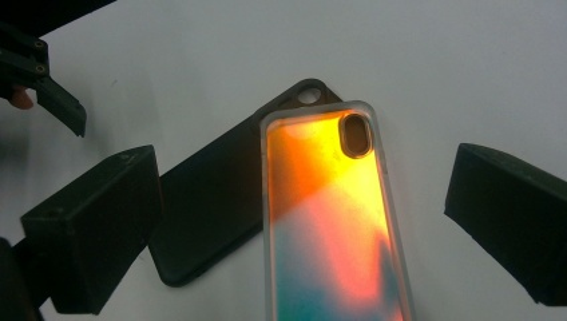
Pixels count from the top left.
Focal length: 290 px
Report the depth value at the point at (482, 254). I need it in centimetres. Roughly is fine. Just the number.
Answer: 15
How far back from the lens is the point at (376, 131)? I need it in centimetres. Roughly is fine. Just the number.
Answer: 19
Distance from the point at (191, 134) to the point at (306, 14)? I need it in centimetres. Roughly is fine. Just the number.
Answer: 16
